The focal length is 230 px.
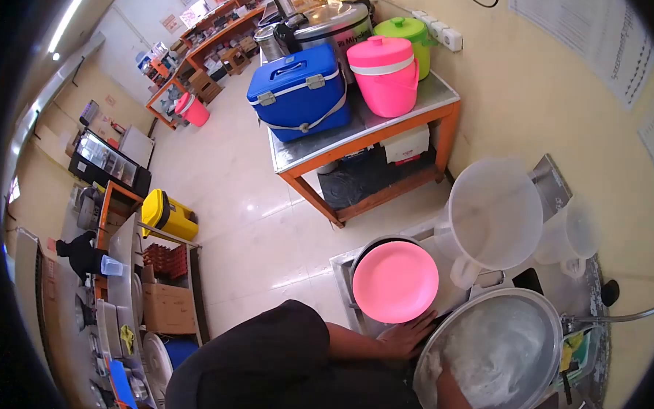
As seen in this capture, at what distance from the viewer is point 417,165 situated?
1467 mm

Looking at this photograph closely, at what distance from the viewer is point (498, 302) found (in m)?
0.482

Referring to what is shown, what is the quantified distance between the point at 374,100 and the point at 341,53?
238 millimetres

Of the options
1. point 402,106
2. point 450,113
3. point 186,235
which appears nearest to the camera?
point 402,106

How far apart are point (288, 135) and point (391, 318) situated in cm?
73.1

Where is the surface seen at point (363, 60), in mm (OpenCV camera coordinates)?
(104, -455, 604)

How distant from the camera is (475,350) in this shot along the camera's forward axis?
0.477 m

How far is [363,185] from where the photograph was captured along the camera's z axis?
5.093 ft

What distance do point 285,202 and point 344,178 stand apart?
60.6 centimetres

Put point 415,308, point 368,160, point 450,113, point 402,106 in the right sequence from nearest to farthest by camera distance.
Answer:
point 415,308 → point 402,106 → point 450,113 → point 368,160

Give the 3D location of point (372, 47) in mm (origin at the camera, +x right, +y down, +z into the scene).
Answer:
(136, -510, 594)

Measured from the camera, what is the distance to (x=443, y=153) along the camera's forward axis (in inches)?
44.19

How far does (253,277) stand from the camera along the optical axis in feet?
5.638

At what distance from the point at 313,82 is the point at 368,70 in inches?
6.91

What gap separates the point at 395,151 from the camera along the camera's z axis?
1.294 meters

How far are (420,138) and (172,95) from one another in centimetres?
544.2

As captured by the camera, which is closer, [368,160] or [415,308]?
[415,308]

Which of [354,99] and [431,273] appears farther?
[354,99]

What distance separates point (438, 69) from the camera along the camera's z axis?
900mm

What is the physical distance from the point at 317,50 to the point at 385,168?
99.1 cm

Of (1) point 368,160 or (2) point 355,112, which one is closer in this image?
(2) point 355,112

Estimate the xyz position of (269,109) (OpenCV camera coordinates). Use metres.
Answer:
(-0.208, -0.329, 0.722)

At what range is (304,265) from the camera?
5.279 ft
